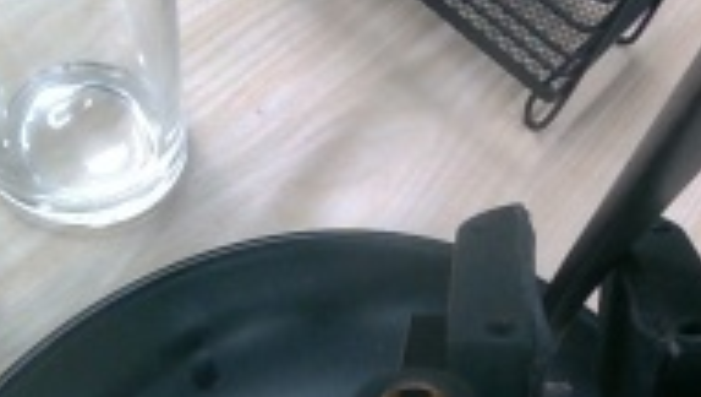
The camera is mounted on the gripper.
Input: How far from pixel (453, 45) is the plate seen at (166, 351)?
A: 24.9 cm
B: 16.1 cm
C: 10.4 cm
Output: B
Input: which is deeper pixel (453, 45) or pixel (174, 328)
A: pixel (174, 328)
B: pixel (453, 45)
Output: B
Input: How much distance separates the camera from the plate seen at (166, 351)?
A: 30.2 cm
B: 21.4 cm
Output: B
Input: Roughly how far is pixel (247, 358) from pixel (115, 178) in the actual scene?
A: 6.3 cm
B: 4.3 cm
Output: A
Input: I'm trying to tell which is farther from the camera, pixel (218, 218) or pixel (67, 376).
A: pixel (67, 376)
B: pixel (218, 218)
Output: B
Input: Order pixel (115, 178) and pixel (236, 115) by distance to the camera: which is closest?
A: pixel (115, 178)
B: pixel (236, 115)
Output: A
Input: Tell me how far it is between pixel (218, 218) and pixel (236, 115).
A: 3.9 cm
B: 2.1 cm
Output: A
